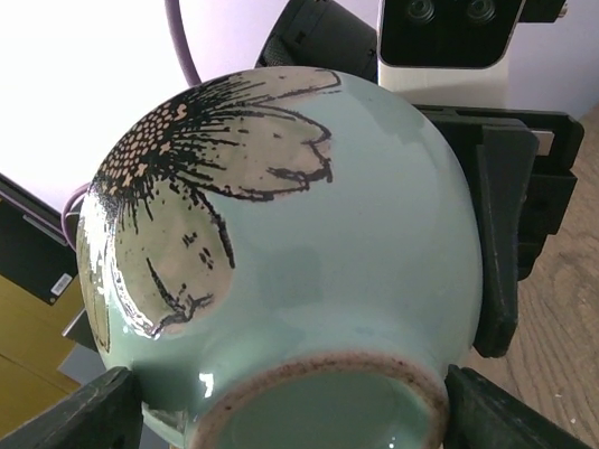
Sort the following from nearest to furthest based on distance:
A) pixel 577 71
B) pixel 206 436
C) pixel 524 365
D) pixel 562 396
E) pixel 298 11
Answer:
1. pixel 206 436
2. pixel 298 11
3. pixel 562 396
4. pixel 524 365
5. pixel 577 71

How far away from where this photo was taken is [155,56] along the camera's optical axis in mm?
685

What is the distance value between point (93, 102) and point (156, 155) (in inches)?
29.36

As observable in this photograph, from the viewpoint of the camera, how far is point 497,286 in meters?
0.114

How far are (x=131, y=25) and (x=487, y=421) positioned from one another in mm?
739

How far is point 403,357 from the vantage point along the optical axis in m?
0.079

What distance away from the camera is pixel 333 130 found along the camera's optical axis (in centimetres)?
9.4

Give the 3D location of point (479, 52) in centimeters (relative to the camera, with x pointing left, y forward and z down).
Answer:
(-6.1, 15.0, -5.8)

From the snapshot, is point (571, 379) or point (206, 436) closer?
point (206, 436)

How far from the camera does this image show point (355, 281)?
0.083 m

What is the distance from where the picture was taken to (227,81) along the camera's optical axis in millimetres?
104

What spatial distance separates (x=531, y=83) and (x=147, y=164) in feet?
2.288

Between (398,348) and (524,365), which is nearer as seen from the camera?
(398,348)

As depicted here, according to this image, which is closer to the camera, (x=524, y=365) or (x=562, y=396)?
(x=562, y=396)

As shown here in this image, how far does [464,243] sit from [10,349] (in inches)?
157.66

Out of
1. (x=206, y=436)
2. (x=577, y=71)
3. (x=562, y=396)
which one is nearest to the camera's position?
(x=206, y=436)

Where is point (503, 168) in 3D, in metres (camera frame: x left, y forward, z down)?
(-0.065, 0.141, -0.018)

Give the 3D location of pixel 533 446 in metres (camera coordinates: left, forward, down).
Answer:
(-0.033, 0.061, 0.031)

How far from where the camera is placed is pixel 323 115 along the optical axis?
0.097 m

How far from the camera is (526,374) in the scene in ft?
1.368

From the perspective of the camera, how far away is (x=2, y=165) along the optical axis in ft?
2.708

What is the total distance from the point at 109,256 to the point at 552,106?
0.732 m
